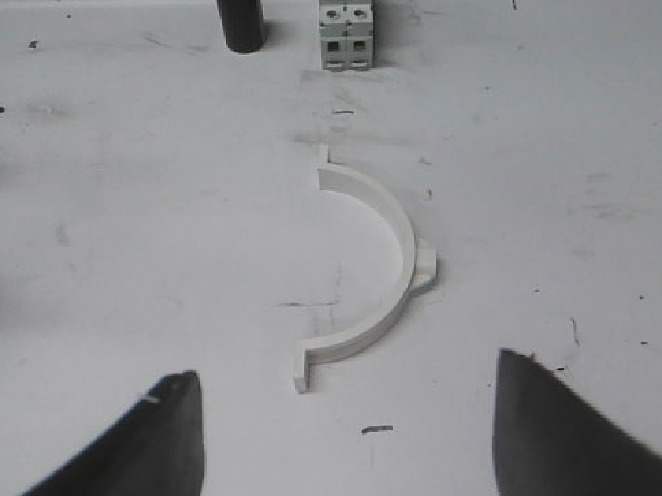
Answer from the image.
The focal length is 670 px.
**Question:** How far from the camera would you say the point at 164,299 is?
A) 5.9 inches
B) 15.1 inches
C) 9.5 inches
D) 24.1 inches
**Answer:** B

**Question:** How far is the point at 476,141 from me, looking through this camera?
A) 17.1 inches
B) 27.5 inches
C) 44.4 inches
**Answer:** A

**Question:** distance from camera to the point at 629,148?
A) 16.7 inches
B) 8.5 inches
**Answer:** A

